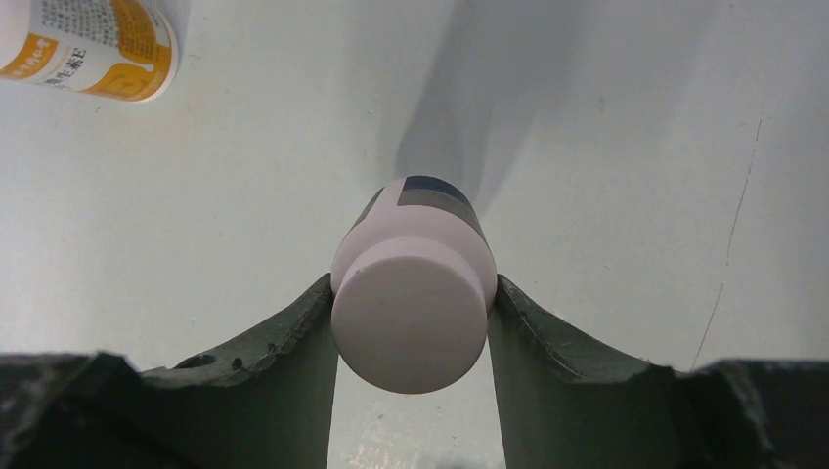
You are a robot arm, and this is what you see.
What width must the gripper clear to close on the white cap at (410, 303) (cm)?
~3.9 centimeters.

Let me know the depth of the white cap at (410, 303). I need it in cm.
~10.6 centimeters.

